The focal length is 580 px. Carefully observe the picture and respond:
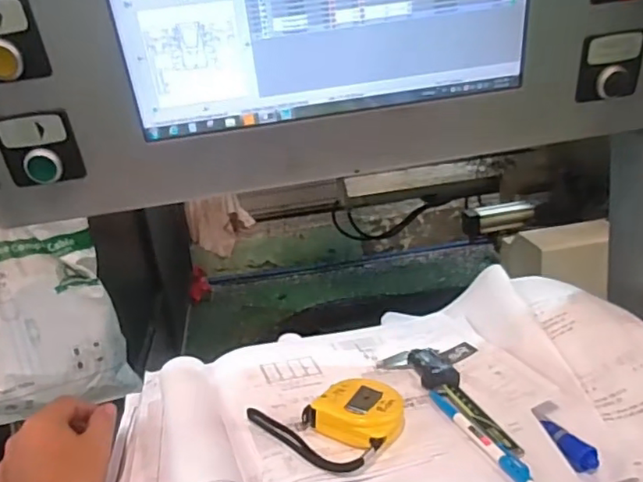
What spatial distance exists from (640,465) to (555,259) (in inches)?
44.58

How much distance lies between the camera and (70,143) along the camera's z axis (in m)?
0.497

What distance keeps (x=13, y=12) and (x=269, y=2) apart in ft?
0.619

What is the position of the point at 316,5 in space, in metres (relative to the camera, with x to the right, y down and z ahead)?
(-0.004, -0.188, 0.488)

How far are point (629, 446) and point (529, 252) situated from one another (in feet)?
3.903

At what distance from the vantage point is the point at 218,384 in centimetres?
53.9

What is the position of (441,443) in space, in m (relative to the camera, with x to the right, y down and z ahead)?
(0.098, 0.167, 0.464)

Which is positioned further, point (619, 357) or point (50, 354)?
point (50, 354)

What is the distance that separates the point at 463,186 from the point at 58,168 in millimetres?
2353

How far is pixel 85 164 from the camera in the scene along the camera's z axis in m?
0.508

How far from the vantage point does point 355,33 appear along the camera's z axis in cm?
50.4

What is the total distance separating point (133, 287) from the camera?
244.2cm

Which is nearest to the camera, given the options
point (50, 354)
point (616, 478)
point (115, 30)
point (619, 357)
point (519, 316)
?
point (616, 478)

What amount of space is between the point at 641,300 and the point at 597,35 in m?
0.293

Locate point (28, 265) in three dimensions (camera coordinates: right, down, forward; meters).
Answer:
(-0.365, 0.033, 0.732)

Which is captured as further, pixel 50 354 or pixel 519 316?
pixel 50 354

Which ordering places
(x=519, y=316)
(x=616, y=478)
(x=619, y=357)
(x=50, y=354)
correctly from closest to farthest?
(x=616, y=478)
(x=619, y=357)
(x=519, y=316)
(x=50, y=354)

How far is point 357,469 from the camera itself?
43.8 cm

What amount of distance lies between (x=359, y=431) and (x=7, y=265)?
510mm

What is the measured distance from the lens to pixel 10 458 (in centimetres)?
47.1

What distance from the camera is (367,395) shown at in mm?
485

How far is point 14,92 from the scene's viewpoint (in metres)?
0.471

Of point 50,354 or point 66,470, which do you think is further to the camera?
point 50,354
